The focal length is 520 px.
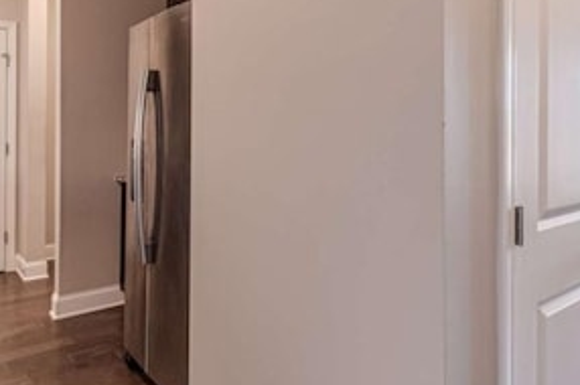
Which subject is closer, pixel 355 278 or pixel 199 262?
pixel 355 278

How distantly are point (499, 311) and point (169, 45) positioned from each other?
6.05 feet

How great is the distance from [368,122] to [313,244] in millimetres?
397

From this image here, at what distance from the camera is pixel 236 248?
1840 millimetres

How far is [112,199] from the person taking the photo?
413 centimetres

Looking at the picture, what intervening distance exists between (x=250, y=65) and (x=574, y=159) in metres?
1.03

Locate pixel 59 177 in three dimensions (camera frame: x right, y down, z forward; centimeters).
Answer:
(-149, -14, 391)

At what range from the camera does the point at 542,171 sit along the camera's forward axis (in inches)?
48.7

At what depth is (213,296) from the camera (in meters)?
1.99

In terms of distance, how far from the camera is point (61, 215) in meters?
3.93

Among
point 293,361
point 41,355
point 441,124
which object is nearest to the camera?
point 441,124

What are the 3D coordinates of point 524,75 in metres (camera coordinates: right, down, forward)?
(0.57, -0.28, 1.16)

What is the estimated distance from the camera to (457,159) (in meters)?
1.06

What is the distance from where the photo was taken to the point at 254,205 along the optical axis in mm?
1727

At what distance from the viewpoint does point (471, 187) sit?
1098mm

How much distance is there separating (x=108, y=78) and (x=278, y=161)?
2776 mm

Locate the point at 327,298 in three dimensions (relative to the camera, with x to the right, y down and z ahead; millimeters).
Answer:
(113, 272, 1428)

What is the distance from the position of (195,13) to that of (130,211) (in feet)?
4.07

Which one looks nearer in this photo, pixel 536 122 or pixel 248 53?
pixel 536 122

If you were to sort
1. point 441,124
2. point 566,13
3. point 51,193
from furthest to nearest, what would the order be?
point 51,193
point 566,13
point 441,124

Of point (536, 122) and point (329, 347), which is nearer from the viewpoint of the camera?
point (536, 122)

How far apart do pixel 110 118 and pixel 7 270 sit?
201cm

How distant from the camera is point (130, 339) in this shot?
312 cm
